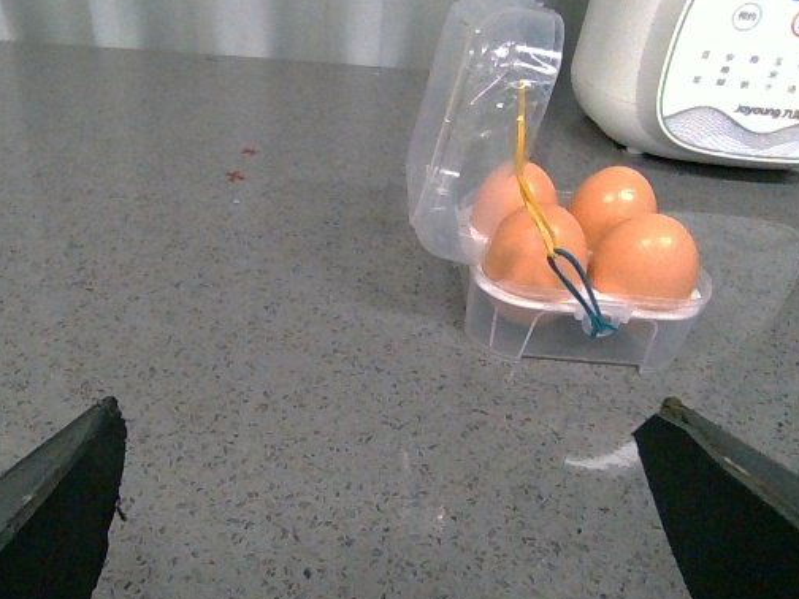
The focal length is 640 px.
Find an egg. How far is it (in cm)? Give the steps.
Position in the image: (646, 259)
Edge pixels: (643, 214), (643, 297)
Apparent size = 297 − 214 = 83 px
Actual size ≈ 3.5 cm
Distance from the camera = focal length × actual size / apparent size = 640 × 3.5 / 83 = 27.0 cm
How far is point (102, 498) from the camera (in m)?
0.091
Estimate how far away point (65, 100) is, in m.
0.556
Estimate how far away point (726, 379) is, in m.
0.269
